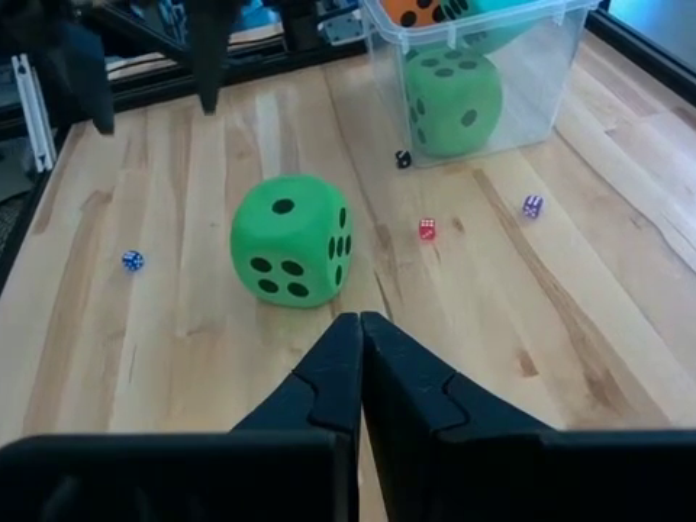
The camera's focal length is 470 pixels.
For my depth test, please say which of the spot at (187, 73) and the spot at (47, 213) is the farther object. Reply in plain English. the spot at (187, 73)
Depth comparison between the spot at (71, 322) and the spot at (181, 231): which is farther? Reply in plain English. I think the spot at (181, 231).
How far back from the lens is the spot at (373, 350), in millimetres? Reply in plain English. It's 89 mm away.
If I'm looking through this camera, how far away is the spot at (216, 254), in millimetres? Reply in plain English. The camera is 445 mm from the spot at (216, 254).
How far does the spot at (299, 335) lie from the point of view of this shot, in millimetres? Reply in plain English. Maybe 373 mm.
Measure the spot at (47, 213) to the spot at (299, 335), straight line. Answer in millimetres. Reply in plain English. Just about 363 mm.
